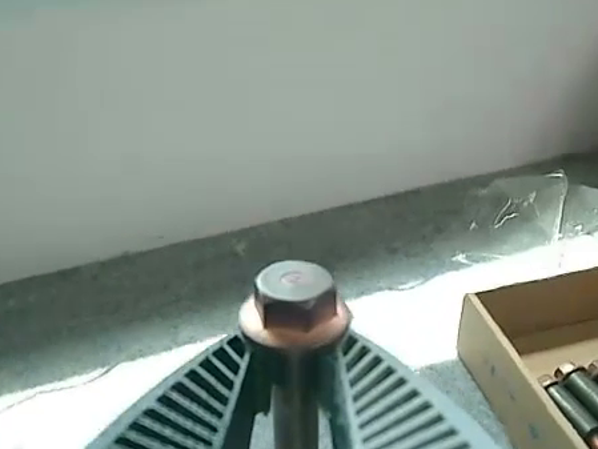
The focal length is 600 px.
<question>What is the distance between the camera and pixel (430, 285)?</question>
<answer>Around 0.483 m.</answer>
<question>Of pixel (135, 415) and pixel (460, 395), which one is farther from the camera?</question>
<answer>Pixel (460, 395).</answer>
<question>What is the distance between the camera and pixel (131, 356)?</question>
<answer>Around 0.432 m.</answer>
<question>Now determine: pixel (574, 444) or pixel (60, 63), which is farther from the camera?</question>
<answer>Pixel (60, 63).</answer>
<question>At what distance from the camera does pixel (534, 423) appear?</question>
<answer>Around 0.311 m.</answer>
<question>Determine the distance from pixel (574, 444) to pixel (131, 356).</question>
<answer>Around 0.293 m.</answer>
<question>Checking: how far is pixel (534, 423) from pixel (460, 395)?</question>
<answer>Around 0.073 m.</answer>
